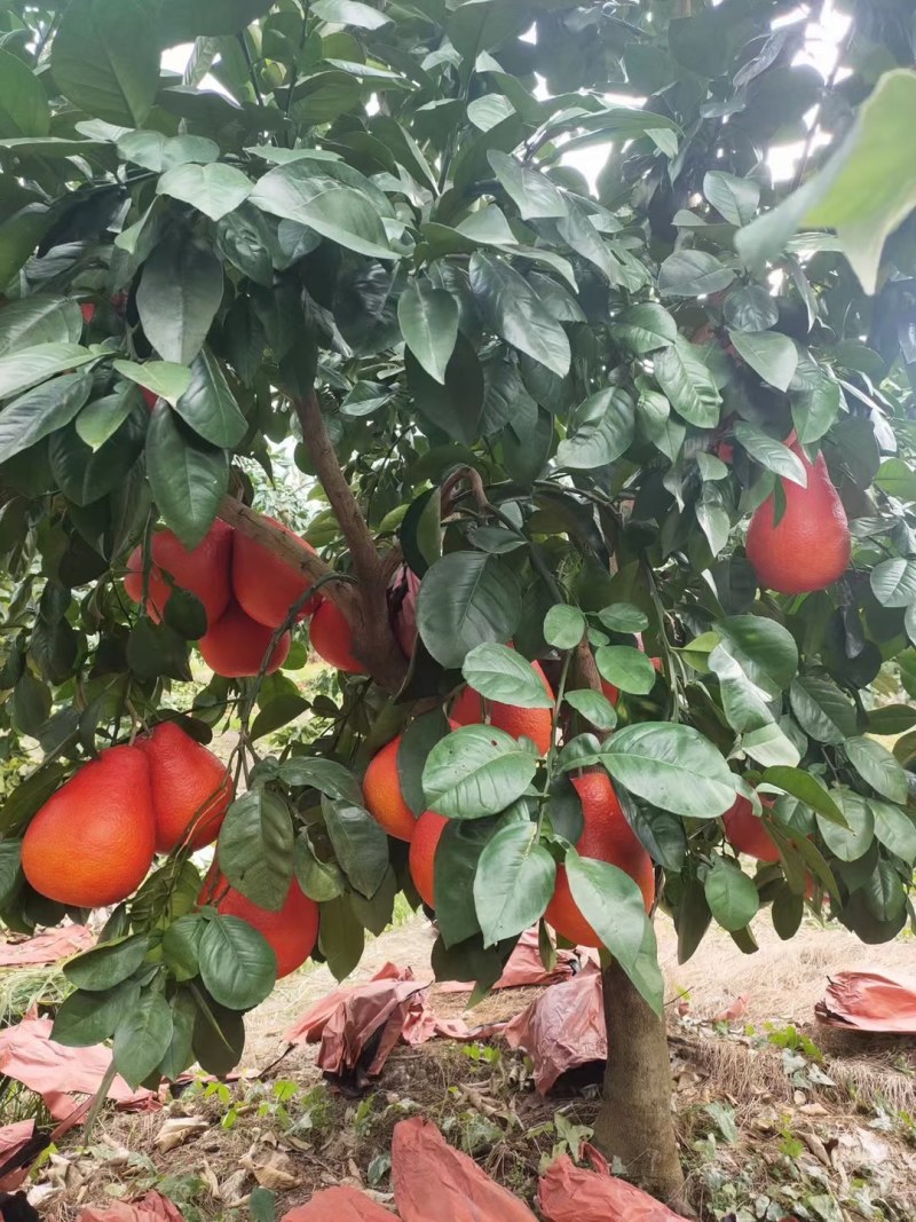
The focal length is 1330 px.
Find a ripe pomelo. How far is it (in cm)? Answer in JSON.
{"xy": [603, 849], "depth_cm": 116.5}
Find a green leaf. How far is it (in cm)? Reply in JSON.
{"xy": [618, 922], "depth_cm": 97.4}
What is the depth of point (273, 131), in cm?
108.9
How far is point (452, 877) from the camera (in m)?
1.091
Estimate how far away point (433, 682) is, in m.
1.277
